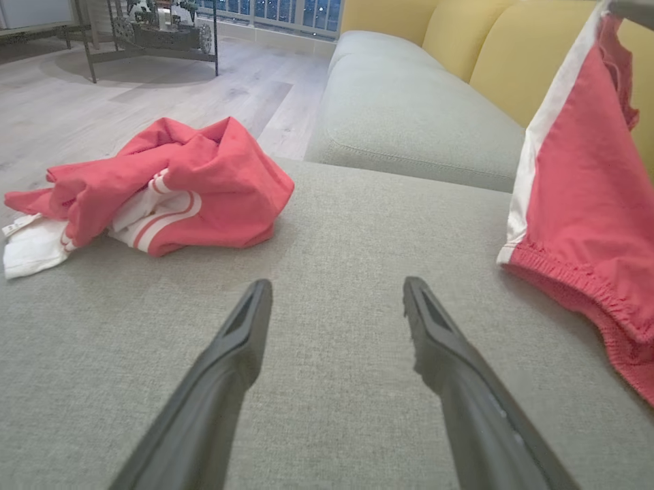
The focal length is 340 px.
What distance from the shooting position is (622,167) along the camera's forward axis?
0.26 meters

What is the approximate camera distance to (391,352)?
0.708ft

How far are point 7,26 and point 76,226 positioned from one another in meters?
2.21

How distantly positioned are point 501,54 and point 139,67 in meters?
1.85

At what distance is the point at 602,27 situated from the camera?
10.14 inches

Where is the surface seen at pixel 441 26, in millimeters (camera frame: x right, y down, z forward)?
(632, -1221, 1783)

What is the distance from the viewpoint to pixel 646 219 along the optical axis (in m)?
0.24

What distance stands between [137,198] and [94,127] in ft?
4.19

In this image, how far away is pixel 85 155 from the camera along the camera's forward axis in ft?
3.42

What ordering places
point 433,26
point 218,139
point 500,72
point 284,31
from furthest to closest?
point 284,31 > point 433,26 > point 500,72 > point 218,139

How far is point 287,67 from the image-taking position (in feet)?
7.61

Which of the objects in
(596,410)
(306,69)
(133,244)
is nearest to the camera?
(596,410)

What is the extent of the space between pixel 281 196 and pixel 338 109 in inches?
20.24

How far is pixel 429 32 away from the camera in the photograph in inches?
78.35

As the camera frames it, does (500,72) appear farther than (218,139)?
Yes

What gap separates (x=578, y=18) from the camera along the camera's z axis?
767mm

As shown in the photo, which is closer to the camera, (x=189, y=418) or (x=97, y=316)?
(x=189, y=418)

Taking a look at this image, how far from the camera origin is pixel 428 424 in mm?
186

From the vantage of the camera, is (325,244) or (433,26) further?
(433,26)

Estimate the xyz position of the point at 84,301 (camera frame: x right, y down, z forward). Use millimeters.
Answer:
(-161, 37, 221)

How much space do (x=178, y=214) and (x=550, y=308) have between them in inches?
11.84

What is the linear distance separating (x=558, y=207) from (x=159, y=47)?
2.54 m

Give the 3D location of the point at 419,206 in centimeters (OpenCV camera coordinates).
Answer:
(10.2, -4.3, 36.9)
